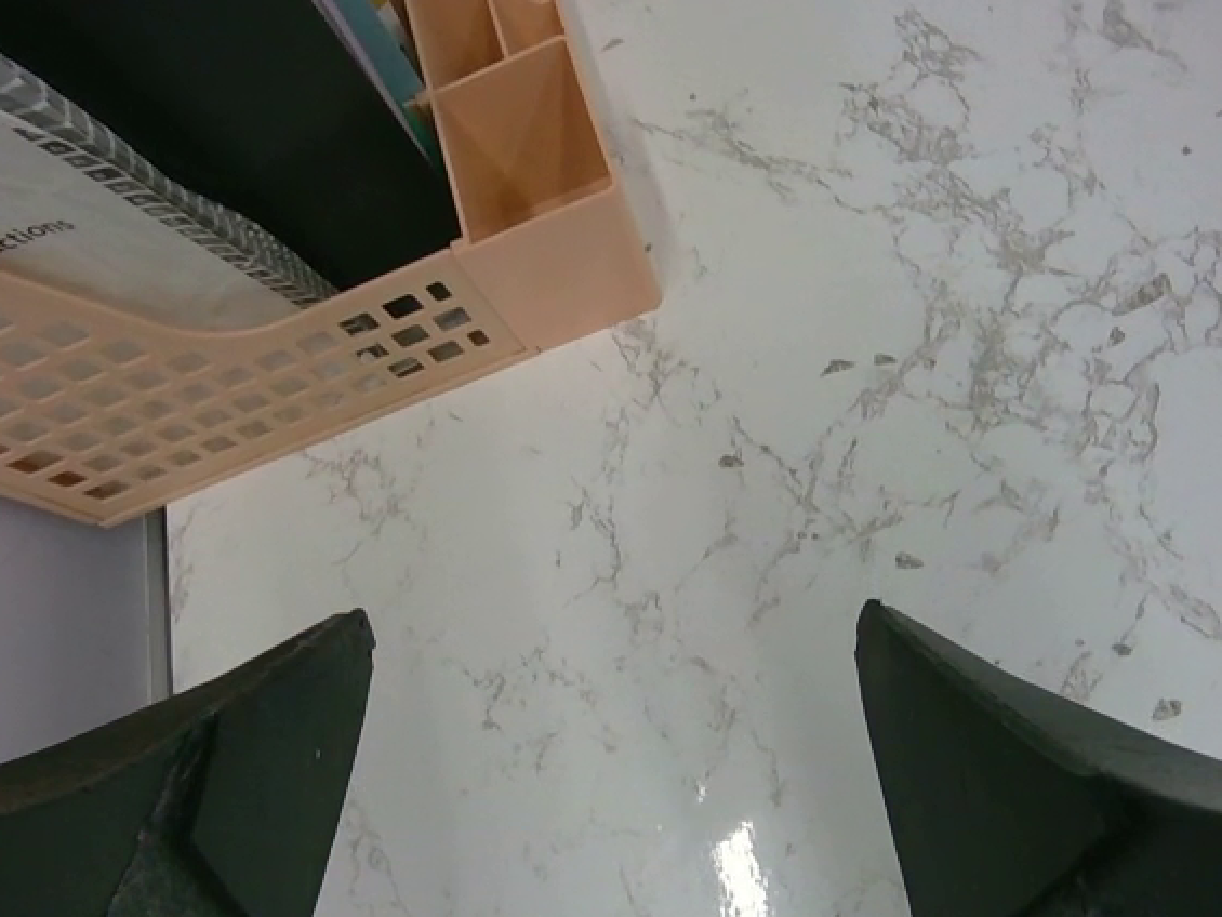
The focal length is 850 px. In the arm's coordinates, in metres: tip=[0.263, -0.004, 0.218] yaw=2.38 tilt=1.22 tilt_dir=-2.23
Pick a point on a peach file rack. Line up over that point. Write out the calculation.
Peach file rack: pixel (91, 412)
Where the gripper would land: (757, 727)
Error right in the image ≈ -0.266 m
Error up in the image ≈ 0.131 m
Image right, in the arm's axes = (cos(yaw), sin(yaw)) = (cos(2.38), sin(2.38)) = (-0.724, 0.690)
Image up, in the arm's axes = (-sin(yaw), cos(yaw)) = (-0.690, -0.724)
Move = error right * image right + error up * image up = -0.266 * (-0.724, 0.690) + 0.131 * (-0.690, -0.724) = (0.102, -0.278) m
New position = tip + move = (0.263, -0.004) + (0.102, -0.278) = (0.365, -0.282) m
Distance to move = sqrt(0.102^2 + (-0.278)^2) = 0.296 m
Lined up before moving (within 0.02 m)? 0.296 >= 0.02, so no
